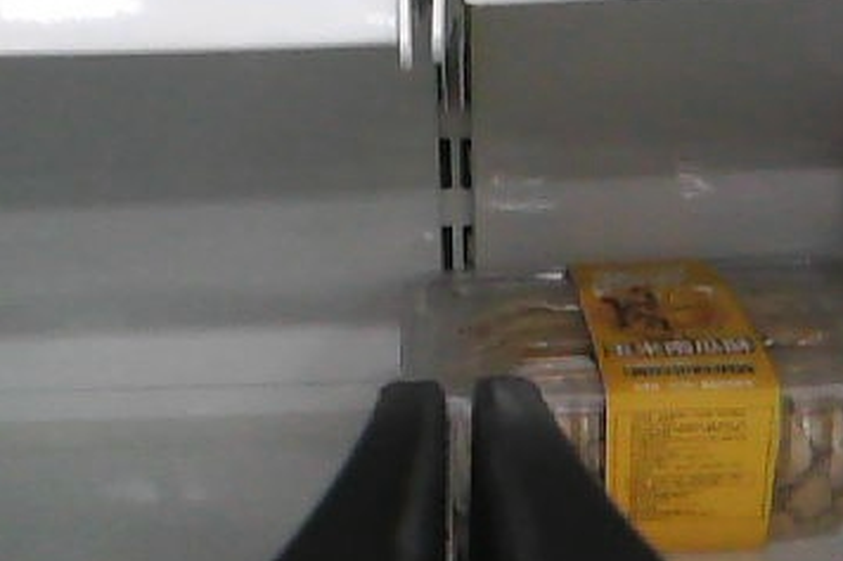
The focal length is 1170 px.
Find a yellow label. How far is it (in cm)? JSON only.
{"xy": [685, 368], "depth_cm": 49.8}
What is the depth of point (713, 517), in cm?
51.4
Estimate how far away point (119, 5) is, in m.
0.26
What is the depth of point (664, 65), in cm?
61.2
